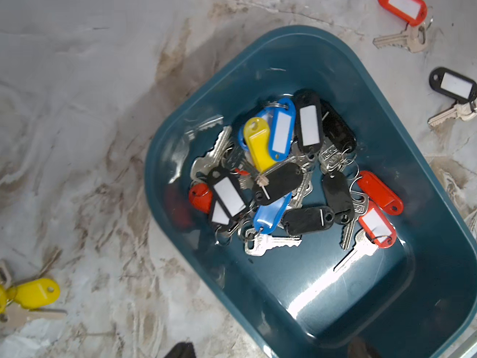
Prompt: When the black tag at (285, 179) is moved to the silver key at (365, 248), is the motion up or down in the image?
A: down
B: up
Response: A

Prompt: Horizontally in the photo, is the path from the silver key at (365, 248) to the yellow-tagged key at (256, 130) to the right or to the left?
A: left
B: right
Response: A

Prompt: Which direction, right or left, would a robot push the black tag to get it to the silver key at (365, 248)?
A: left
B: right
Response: B

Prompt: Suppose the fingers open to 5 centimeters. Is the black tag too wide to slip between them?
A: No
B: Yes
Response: A

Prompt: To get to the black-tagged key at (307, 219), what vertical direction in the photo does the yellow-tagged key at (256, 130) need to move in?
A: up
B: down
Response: B

